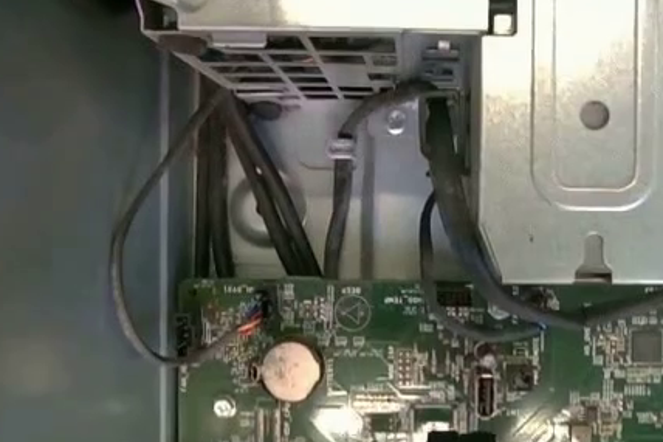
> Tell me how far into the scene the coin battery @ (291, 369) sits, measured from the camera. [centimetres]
20.6 cm.
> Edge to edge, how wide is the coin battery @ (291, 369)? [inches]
0.8 in.
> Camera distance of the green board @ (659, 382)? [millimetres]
214 mm.
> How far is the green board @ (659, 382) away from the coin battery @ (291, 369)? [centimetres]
12.7 cm.
